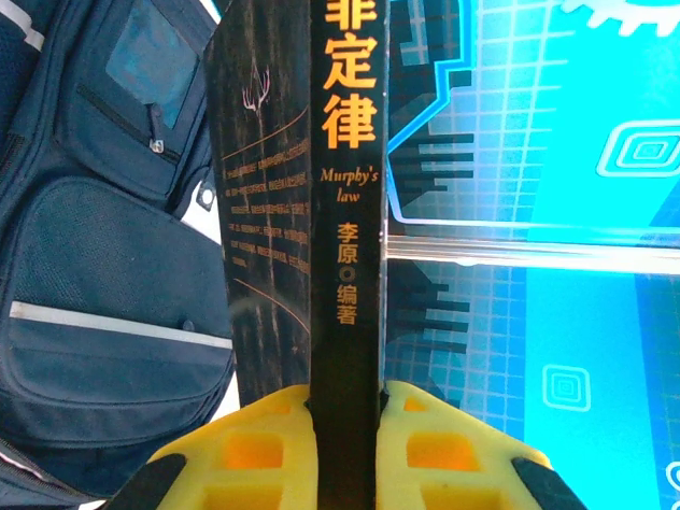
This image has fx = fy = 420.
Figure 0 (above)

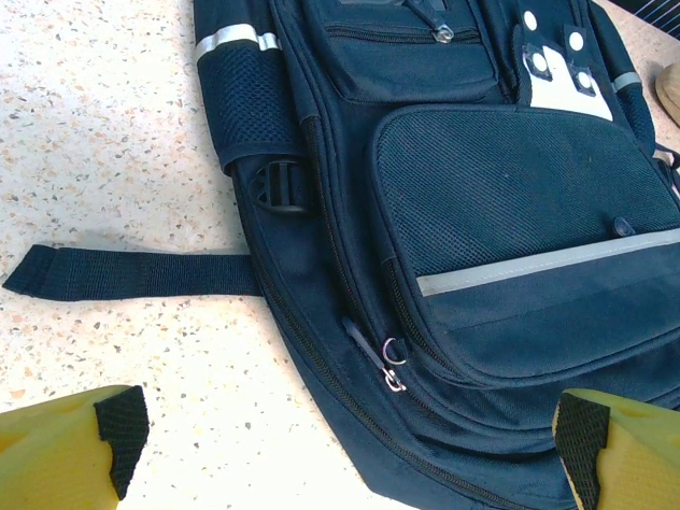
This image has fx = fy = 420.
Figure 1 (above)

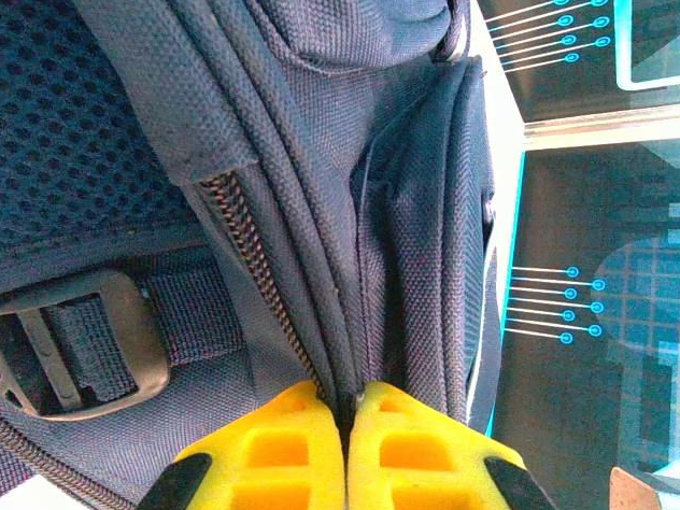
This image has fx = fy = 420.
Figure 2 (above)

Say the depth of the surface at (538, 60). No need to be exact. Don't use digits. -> Six hundred nine millimetres.
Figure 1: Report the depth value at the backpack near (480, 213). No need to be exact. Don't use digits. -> Two hundred thirty-eight millimetres.
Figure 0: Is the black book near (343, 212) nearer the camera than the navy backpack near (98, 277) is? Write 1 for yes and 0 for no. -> 1
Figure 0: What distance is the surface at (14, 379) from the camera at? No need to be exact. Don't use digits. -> Two hundred sixty-two millimetres.
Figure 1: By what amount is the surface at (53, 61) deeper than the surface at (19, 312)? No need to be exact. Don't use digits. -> Thirty-six millimetres.
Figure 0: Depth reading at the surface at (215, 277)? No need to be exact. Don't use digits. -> Four hundred thirty-one millimetres.
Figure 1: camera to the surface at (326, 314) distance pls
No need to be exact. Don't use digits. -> Two hundred nineteen millimetres.
